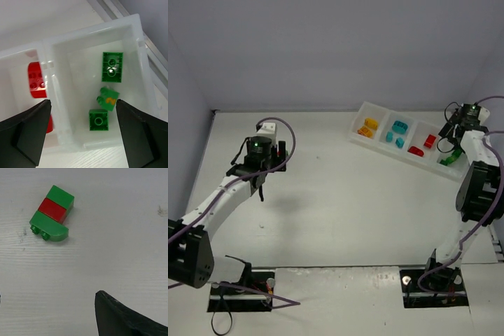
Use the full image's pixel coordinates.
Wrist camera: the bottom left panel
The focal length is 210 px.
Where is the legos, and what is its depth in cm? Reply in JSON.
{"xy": [53, 214], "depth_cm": 25.8}
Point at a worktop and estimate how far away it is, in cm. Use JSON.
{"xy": [152, 272], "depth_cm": 27.9}
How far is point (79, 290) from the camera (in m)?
0.281
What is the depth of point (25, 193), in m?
0.294
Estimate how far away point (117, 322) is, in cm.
9.4
